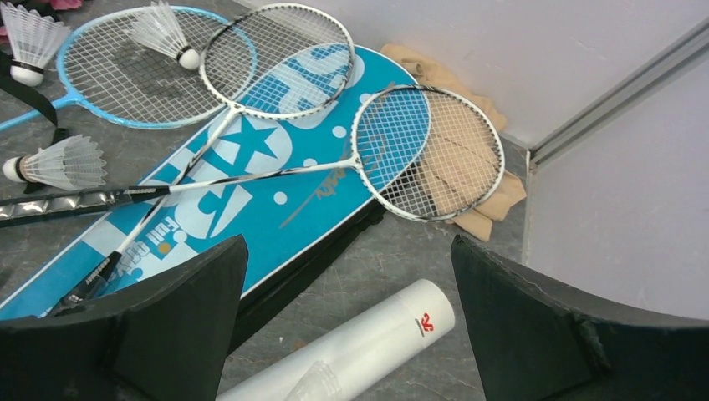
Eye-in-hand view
**Question:** If the black racket handle near x=30, y=209 and the long white tube near x=350, y=358 were packed into a tray keeping their left-to-right order from the photo, which end would the long white tube near x=350, y=358 go in, right or left?
**Answer:** right

**Question:** If the image were flipped left-to-right, on which side of the black racket handle near x=30, y=209 would the long white tube near x=350, y=358 be, right or left?
**Answer:** left

**Question:** If you slide a sheet of paper up over the printed photo from its bottom edge, which of the long white tube near x=350, y=358 or the black racket handle near x=30, y=209 gets hidden first?
**Answer:** the long white tube

